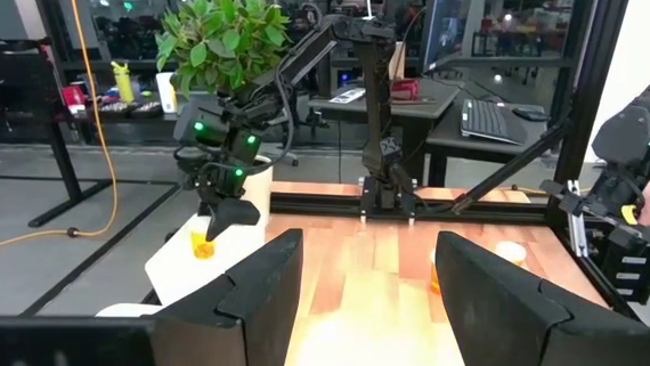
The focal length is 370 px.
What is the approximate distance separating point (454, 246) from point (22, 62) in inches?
103.98

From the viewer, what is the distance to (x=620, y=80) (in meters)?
2.829

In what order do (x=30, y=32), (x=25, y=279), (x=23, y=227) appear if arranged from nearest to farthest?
(x=25, y=279) < (x=23, y=227) < (x=30, y=32)

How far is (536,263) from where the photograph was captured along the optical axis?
26.19 inches

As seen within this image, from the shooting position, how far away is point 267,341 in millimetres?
73

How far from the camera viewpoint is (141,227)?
2.474 meters

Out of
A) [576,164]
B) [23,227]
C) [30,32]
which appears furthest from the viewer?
[30,32]

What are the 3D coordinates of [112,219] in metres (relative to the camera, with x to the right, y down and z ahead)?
(-1.461, 0.251, 2.576)

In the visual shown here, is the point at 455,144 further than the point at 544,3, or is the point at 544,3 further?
the point at 544,3

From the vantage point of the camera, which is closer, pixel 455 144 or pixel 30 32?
pixel 455 144

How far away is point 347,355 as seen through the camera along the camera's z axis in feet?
1.639

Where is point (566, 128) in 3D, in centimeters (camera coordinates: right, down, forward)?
(46.2, -10.5, 68.4)

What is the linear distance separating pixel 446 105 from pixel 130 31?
11.296 ft

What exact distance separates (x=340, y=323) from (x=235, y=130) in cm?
33.5

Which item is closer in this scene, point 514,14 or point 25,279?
point 25,279

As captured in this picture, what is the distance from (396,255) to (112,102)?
2.148m

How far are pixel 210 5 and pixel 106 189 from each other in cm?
293.3

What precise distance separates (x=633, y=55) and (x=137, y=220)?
12.759 ft

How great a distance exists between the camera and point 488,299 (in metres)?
0.073

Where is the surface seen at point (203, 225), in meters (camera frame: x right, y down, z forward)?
(-0.217, 0.076, 0.669)

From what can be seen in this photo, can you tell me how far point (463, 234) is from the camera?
75.9 cm

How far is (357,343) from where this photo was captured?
51.5 centimetres

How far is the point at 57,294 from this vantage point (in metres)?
1.896
